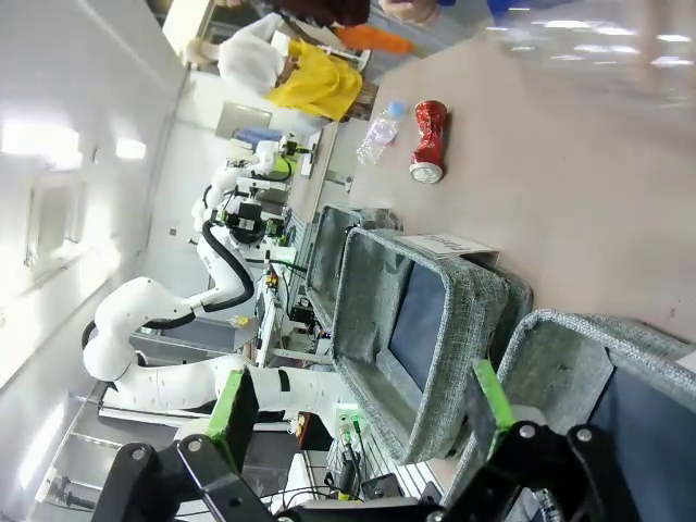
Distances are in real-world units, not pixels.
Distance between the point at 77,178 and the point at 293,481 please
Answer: 288.3 cm
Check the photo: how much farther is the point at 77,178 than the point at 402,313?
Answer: 202.1 cm
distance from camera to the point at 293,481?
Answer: 112.5 cm
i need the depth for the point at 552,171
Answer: 35.9 cm
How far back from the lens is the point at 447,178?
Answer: 56.8 cm
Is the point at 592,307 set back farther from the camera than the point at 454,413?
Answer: No
